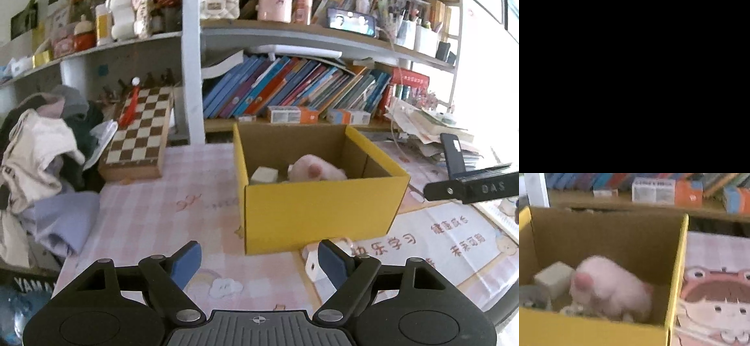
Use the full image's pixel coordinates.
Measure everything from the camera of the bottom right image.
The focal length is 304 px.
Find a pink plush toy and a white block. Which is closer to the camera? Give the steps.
Pink plush toy: pixel (613, 288), depth ≈ 35.4 cm
White block: pixel (554, 276), depth ≈ 43.5 cm
Comparison: 35.4 < 43.5
Closer: pink plush toy
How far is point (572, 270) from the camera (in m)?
0.445
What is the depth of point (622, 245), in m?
0.429
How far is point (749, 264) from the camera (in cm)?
49.3
